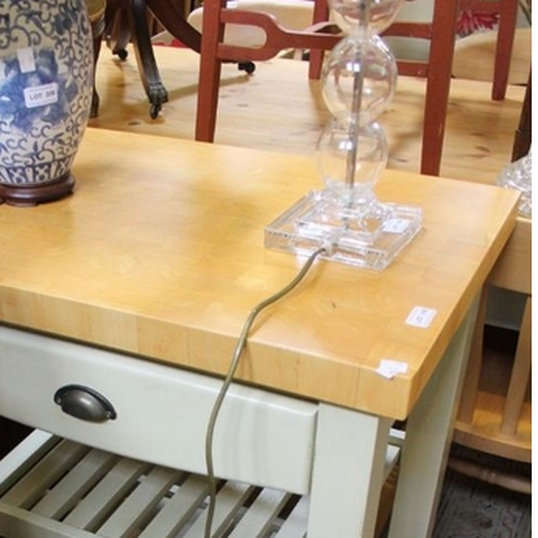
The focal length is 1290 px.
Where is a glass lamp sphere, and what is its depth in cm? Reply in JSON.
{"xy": [359, 78], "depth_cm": 170.0}
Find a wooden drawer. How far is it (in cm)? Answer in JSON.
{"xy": [133, 399], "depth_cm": 167.4}
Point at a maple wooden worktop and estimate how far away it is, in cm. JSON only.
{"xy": [195, 264], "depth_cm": 171.9}
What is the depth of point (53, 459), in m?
2.277
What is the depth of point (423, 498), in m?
2.083
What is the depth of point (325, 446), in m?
1.576
